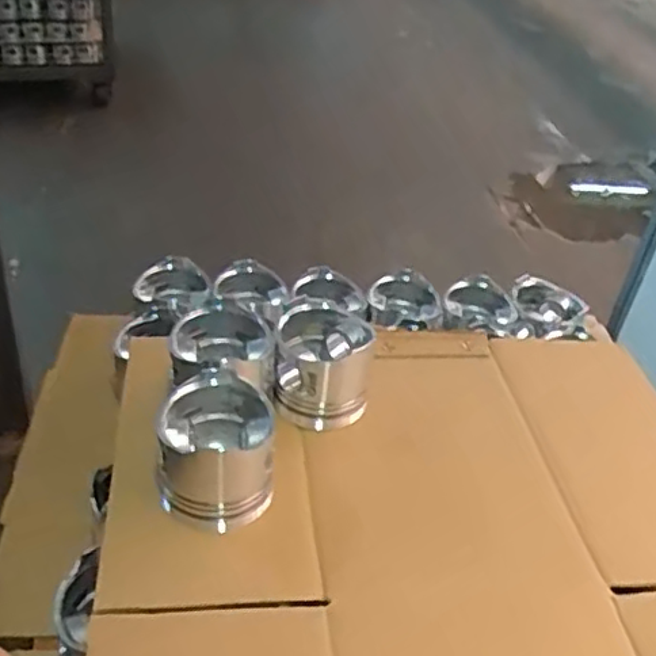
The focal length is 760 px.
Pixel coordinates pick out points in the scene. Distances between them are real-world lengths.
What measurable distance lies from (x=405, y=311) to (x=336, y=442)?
28.4cm

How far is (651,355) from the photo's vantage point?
186.1cm

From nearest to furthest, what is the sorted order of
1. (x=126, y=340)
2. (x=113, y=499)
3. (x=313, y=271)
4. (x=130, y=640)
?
(x=130, y=640) → (x=113, y=499) → (x=126, y=340) → (x=313, y=271)

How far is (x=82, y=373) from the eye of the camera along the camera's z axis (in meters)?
0.868

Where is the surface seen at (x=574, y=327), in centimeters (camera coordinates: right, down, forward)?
(27.8, -0.1, 86.2)

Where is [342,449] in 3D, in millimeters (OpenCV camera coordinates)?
(12, 103, 646)

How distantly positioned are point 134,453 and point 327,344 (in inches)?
7.82

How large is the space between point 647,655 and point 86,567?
41.5cm

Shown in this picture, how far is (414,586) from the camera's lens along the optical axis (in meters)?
0.582

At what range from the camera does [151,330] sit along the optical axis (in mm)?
809

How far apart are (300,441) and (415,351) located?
0.182m

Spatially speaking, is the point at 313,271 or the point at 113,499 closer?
the point at 113,499

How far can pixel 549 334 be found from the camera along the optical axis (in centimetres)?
87.9

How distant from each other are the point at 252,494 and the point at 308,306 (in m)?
0.197

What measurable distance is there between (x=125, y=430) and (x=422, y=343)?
1.025 ft

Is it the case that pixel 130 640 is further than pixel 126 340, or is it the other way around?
pixel 126 340

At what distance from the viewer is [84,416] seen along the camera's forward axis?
853mm

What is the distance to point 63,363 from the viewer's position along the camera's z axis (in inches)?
34.14

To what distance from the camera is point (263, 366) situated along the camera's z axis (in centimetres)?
64.7

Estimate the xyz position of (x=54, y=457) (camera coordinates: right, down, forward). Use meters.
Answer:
(-0.304, 0.144, 0.841)

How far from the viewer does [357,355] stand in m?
0.644

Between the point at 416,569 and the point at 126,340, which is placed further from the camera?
the point at 126,340

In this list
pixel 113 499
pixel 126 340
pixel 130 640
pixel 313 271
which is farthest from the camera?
pixel 313 271
